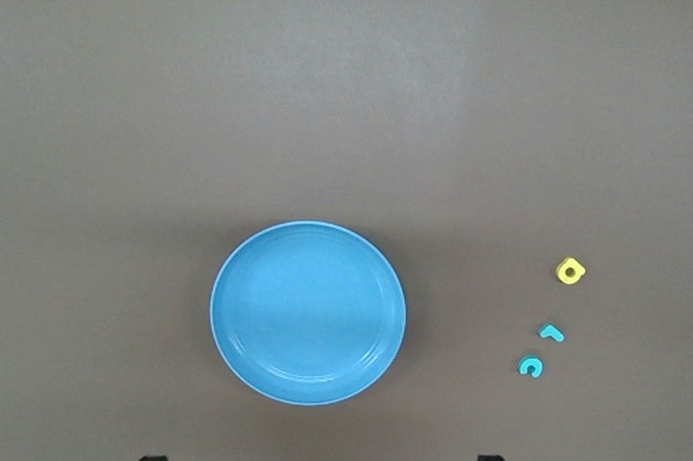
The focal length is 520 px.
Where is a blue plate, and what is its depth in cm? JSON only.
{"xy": [306, 305], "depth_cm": 55.0}
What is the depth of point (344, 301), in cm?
54.9
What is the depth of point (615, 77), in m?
0.50
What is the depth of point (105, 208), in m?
0.52
